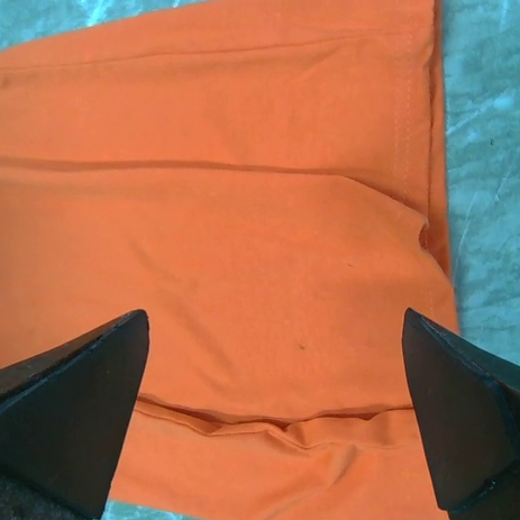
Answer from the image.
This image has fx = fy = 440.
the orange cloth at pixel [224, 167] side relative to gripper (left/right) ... left
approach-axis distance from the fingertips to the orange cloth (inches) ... 5
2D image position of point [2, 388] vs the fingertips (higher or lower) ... lower
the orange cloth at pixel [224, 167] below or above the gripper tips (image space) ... above
